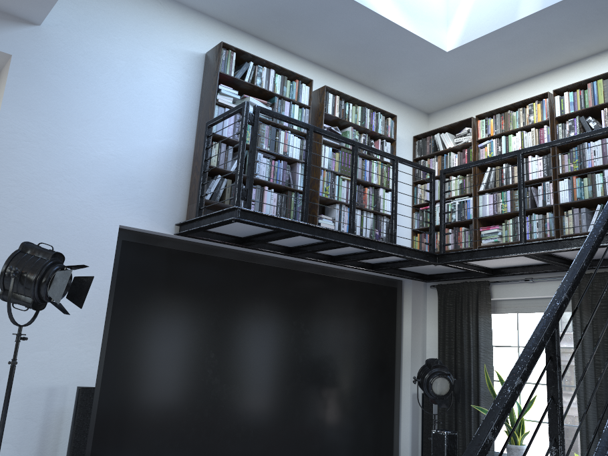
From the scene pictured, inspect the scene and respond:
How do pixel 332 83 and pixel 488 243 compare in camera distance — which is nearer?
pixel 488 243

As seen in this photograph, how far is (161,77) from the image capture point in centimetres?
508

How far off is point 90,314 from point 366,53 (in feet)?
11.8

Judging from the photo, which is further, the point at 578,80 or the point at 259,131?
the point at 578,80

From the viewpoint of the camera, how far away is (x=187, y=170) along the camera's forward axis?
5.12 m

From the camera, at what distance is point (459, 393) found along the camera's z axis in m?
5.38

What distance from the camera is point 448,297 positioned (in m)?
6.41

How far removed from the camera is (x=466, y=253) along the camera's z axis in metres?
5.32

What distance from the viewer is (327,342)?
5.97 meters

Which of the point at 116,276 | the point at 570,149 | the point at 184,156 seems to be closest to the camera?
the point at 116,276

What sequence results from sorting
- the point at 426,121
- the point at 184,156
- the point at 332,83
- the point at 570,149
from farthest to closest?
the point at 426,121 > the point at 332,83 > the point at 570,149 > the point at 184,156

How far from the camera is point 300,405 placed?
5.67 meters

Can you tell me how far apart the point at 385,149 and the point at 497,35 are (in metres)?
1.61

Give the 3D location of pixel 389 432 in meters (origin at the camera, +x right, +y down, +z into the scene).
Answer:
(0.91, 2.16, 6.32)

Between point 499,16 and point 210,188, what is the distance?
10.1 feet

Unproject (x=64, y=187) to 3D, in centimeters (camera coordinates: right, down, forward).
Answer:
(-179, -30, 447)

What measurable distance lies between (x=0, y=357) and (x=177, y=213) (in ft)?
5.49

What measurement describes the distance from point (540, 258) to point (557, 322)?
3612 millimetres

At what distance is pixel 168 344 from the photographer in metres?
4.94

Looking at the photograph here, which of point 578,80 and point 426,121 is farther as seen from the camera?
point 426,121

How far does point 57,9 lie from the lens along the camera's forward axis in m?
4.60

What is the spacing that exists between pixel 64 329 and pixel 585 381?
13.9 ft

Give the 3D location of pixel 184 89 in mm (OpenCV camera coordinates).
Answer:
(-1058, -1227, 5198)
